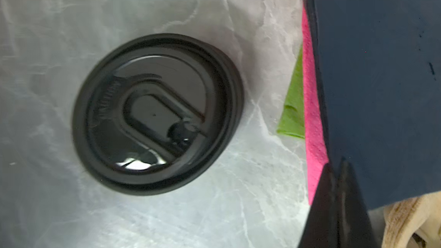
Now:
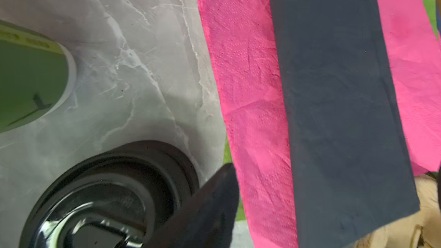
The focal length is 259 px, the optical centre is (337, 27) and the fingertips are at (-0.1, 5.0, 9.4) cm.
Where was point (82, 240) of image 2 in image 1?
[142, 108]
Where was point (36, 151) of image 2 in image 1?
[99, 19]
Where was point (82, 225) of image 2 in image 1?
[144, 93]
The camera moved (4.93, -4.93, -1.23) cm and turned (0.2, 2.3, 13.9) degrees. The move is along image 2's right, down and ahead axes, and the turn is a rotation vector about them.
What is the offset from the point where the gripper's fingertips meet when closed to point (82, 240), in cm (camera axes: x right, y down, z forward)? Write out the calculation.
Match in image 1: (142, 108)
Lens distortion: small, but non-square pixels can throw off triangulation
Depth: about 15.3 cm
Right of the camera: about -15.1 cm
Down from the camera: about 11.8 cm
From the fingertips = (right, down, depth) - fingertips = (-15.1, 11.8, 15.3) - (-0.1, 5.0, 9.4) = (-15.0, 6.8, 5.9) cm
Between the fingers? no
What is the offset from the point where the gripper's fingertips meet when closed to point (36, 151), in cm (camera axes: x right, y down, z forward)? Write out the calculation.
Match in image 1: (99, 19)
Lens distortion: small, but non-square pixels can throw off triangulation
Depth: about 19.4 cm
Right of the camera: about -22.6 cm
Down from the camera: about 8.7 cm
From the fingertips = (right, down, depth) - fingertips = (-22.6, 8.7, 19.4) - (-0.1, 5.0, 9.4) = (-22.5, 3.7, 10.0) cm
Between the fingers? no
